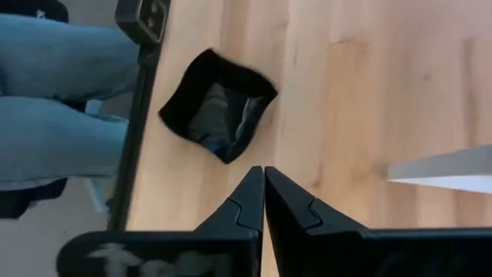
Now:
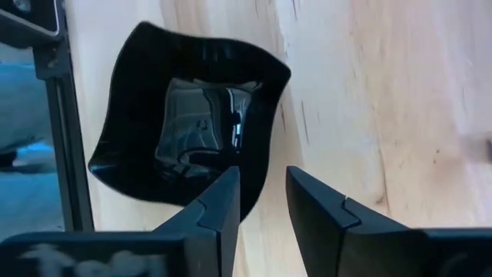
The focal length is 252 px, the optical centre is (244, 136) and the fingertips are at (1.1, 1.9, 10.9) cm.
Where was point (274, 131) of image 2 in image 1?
[261, 126]
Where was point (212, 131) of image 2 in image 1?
[226, 118]
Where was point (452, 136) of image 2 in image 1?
[366, 159]
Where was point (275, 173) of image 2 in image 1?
[256, 148]
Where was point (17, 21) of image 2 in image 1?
[143, 29]
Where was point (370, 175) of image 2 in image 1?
[313, 168]
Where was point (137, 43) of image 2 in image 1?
[201, 60]
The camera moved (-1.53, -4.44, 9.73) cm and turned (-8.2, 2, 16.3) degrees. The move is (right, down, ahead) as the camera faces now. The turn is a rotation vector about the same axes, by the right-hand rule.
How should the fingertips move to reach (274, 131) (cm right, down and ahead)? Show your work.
Same point in image 1: (261, 126)
Lens distortion: small
Corrected for the turn = (261, 126) rotated by (8.2, -2, -16.3) degrees = (244, 87)
Parallax in y = 87 - 131 = -44 px
Pixels from centre = 87 - 136 = -49 px
Depth = (focal length * move down - pixels from centre * move ahead) / parallax = (252 * (-4.44) - (-49) * 9.73) / (-44) = (-1118.88 - (-476.77)) / (-44) = -642.11 / (-44) = 14.6 cm
Right of the camera = (x - centre x) * depth / focal length = (274 - 244) * 14.6 / 252 = 1.7 cm
Down from the camera = (y - centre y) * depth / focal length = (131 - 136) * 14.6 / 252 = -0.3 cm
From the fingertips = (right, down, depth) - fingertips = (1.7, -0.3, 14.6) - (1.1, 1.9, 10.9) = (0.6, -2.2, 3.7) cm
Between the fingers? no
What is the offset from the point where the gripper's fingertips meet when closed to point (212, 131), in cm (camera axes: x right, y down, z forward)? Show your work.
Same point in image 1: (226, 118)
Lens distortion: small
Corrected for the turn = (226, 118) rotated by (8.2, -2, -16.3) degrees = (207, 89)
Parallax in y = 89 - 131 = -42 px
Pixels from centre = 89 - 136 = -47 px
Depth = (focal length * move down - pixels from centre * move ahead) / parallax = (252 * (-4.44) - (-47) * 9.73) / (-42) = (-1118.88 - (-457.31)) / (-42) = -661.57 / (-42) = 15.8 cm
Right of the camera = (x - centre x) * depth / focal length = (212 - 244) * 15.8 / 252 = -2.0 cm
Down from the camera = (y - centre y) * depth / focal length = (131 - 136) * 15.8 / 252 = -0.3 cm
From the fingertips = (right, down, depth) - fingertips = (-2.0, -0.3, 15.8) - (1.1, 1.9, 10.9) = (-3.1, -2.2, 4.9) cm
Between the fingers? no
